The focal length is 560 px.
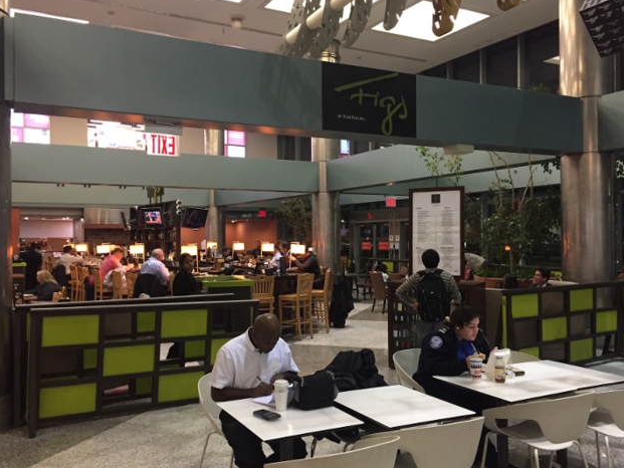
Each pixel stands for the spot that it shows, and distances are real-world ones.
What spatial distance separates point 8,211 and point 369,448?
12.5 ft

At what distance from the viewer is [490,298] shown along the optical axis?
5916mm

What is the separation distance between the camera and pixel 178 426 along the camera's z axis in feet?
14.9

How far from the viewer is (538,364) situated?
156 inches

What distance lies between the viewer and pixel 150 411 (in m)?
4.92

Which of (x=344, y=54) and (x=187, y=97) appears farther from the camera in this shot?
(x=344, y=54)

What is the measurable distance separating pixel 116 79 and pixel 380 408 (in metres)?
3.51

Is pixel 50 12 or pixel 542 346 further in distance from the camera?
pixel 50 12

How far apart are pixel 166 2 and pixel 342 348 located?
6.26m

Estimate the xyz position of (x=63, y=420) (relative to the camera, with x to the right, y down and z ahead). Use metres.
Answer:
(-2.02, 1.51, 4.55)

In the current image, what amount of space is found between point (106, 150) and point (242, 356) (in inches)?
323

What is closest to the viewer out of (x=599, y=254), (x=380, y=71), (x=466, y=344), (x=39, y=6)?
(x=466, y=344)

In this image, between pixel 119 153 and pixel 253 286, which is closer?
pixel 253 286

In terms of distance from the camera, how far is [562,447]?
9.69 feet

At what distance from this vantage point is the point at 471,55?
11963 mm

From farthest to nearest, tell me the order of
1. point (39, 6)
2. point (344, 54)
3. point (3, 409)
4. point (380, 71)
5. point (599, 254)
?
point (344, 54), point (39, 6), point (599, 254), point (380, 71), point (3, 409)

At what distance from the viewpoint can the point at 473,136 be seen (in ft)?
21.0

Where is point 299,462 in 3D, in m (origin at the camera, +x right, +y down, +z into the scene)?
(-0.05, 0.88, 2.16)

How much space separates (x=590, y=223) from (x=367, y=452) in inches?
236

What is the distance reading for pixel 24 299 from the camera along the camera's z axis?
8.25 metres

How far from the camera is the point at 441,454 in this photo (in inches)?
99.5

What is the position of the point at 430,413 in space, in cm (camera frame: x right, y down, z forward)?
(60, 91, 283)

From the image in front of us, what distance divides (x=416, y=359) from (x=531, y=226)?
5.08 metres
